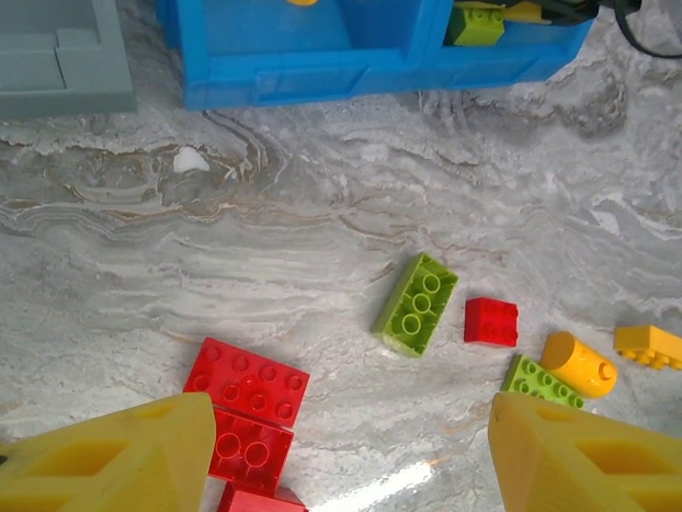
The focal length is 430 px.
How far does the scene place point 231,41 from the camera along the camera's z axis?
30.3 cm

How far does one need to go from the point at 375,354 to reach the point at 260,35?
0.793ft

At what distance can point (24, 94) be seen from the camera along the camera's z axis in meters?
0.21

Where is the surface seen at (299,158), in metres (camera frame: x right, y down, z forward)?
(-0.029, -0.068, 0.302)

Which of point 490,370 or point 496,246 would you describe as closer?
point 490,370

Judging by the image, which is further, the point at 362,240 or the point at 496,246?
the point at 496,246

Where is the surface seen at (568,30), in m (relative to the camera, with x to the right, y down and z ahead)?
(0.176, -0.175, 0.327)

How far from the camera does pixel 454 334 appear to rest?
310 mm

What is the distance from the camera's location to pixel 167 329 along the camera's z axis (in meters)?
0.25

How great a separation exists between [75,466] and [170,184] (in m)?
0.22

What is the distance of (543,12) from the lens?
0.28 m

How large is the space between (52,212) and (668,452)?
283 millimetres

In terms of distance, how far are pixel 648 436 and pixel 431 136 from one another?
30.6cm

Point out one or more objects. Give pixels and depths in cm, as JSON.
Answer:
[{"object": "green lego", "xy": [416, 304], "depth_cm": 29.0}]

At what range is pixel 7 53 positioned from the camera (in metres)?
0.20

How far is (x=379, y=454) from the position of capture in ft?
0.89

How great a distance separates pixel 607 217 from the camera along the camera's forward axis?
39.3 centimetres

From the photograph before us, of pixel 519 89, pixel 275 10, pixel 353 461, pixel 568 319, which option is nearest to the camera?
pixel 353 461
